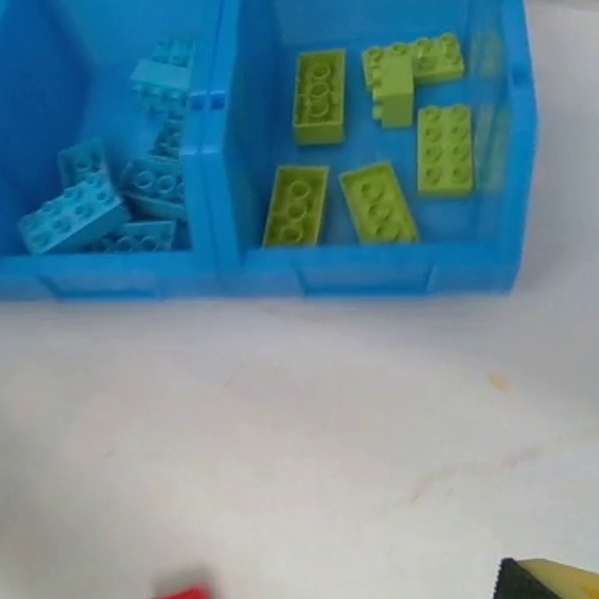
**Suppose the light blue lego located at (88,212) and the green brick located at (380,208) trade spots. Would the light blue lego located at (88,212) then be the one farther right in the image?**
Yes

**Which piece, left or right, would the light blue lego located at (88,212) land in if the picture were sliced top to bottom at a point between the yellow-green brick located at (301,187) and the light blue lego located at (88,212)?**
Left

